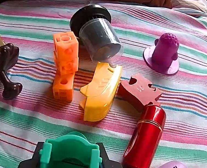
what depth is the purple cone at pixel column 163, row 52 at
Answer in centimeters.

20.8

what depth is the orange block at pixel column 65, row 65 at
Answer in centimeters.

15.7

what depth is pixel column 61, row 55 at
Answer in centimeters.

14.7

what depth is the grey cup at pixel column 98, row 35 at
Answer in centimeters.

18.5

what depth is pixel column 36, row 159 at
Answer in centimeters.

8.7

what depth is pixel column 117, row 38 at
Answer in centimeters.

19.0

